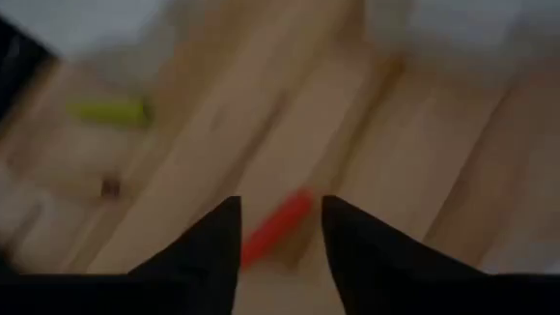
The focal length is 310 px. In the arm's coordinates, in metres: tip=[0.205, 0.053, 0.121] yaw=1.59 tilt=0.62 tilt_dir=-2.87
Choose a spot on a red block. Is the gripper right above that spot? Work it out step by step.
Red block: at (274, 227)
Where the gripper would land: (299, 224)
Error right in the picture ≈ -0.020 m
Error up in the picture ≈ -0.003 m
Picture right, in the arm's axes = (cos(yaw), sin(yaw)) = (cos(1.59), sin(1.59)) = (-0.019, 1.000)
Picture up, in the arm's axes = (-sin(yaw), cos(yaw)) = (-1.000, -0.019)
Move = error right × picture right + error up × picture up = -0.020 × (-0.019, 1.000) + (-0.003) × (-1.000, -0.019) = (0.003, -0.020) m
Target = tip + move = (0.205, 0.053) + (0.003, -0.020) = (0.208, 0.033) m
Length of the move = √(0.003² + (-0.020)²) = 0.02022 m
Lined up (within 0.02 m)? 0.02022 ≥ 0.02, so no
